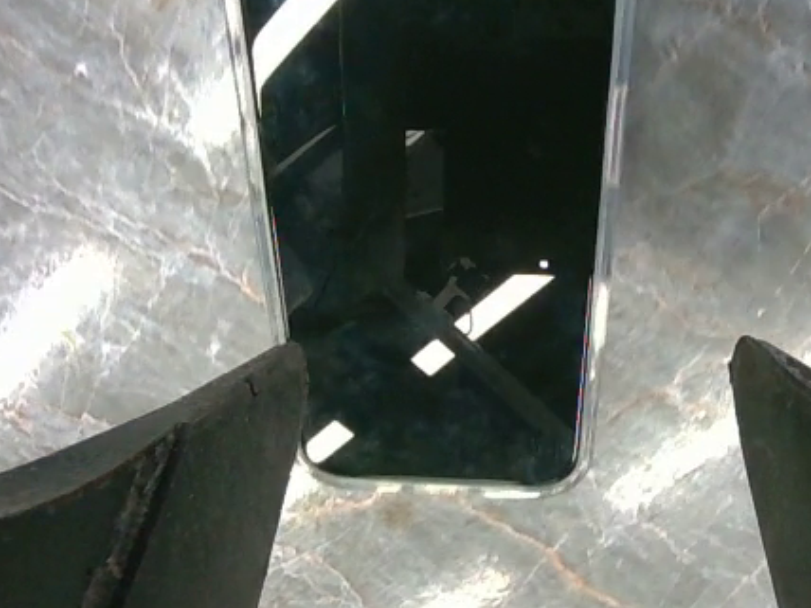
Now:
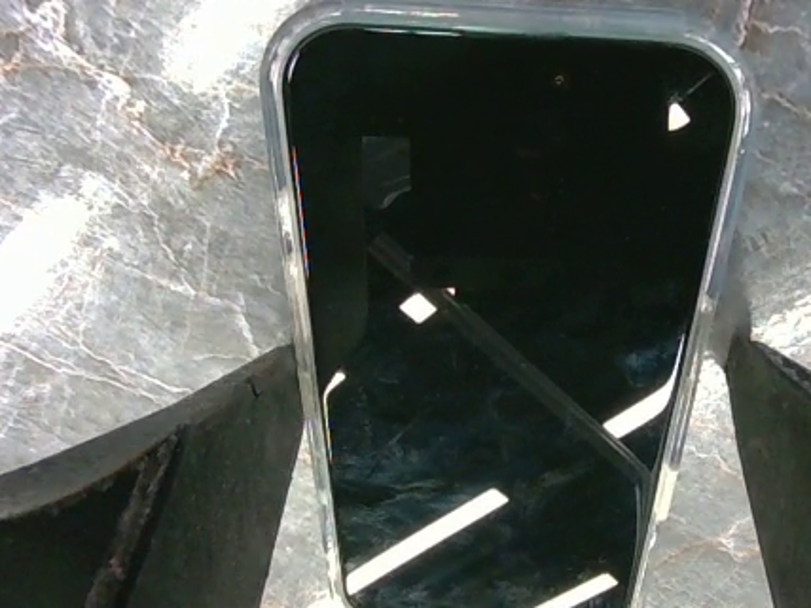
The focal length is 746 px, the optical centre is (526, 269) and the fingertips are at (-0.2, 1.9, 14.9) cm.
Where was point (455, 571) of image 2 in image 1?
[406, 415]
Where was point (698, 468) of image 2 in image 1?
[637, 306]
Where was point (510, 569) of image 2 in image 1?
[459, 410]
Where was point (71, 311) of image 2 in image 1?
[45, 143]
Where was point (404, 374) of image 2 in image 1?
[347, 185]
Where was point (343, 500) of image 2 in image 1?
[296, 329]
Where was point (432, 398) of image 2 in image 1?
[373, 206]
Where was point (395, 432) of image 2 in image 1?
[341, 249]
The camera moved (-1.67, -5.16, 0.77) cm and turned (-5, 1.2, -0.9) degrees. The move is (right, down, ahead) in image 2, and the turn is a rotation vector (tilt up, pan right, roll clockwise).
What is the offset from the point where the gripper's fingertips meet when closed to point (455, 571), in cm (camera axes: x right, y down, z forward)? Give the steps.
Match in image 1: (406, 415)
Lens distortion: small
Without the rotation = (406, 415) rotated by (5, -1.2, 0.9) degrees = (390, 347)
Parallax in y = 347 − 571 = -224 px
Pixels from centre = 347 − 269 = 78 px
Depth = (focal length × move down − pixels from centre × move ahead) ÷ parallax = (746 × (-5.16) − 78 × 0.77) ÷ (-224) = (-3849.36 − 60.06) ÷ (-224) = -3909.42 ÷ (-224) = 17.5 cm
Right of the camera = (x − centre x) × depth ÷ focal length = (455 − 526) × 17.5 ÷ 746 = -1.7 cm
Down from the camera = (y − centre y) × depth ÷ focal length = (571 − 269) × 17.5 ÷ 746 = 7.1 cm
Offset = (right, down, depth) − fingertips = (-1.7, 7.1, 17.5) − (-0.2, 1.9, 14.9) = (-1.5, 5.2, 2.6) cm
Between the fingers? no
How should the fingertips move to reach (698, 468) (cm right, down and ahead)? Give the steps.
Match in image 1: (637, 306)
Lens distortion: small
Without the rotation = (637, 306) rotated by (5, -1.2, 0.9) degrees = (621, 242)
Parallax in y = 242 − 468 = -226 px
Pixels from centre = 242 − 269 = -27 px
Depth = (focal length × move down − pixels from centre × move ahead) ÷ parallax = (746 × (-5.16) − (-27) × 0.77) ÷ (-226) = (-3849.36 − (-20.79)) ÷ (-226) = -3828.57 ÷ (-226) = 16.9 cm
Right of the camera = (x − centre x) × depth ÷ focal length = (698 − 526) × 16.9 ÷ 746 = 3.9 cm
Down from the camera = (y − centre y) × depth ÷ focal length = (468 − 269) × 16.9 ÷ 746 = 4.5 cm
Offset = (right, down, depth) − fingertips = (3.9, 4.5, 16.9) − (-0.2, 1.9, 14.9) = (4.1, 2.6, 2.0) cm
Between the fingers? no
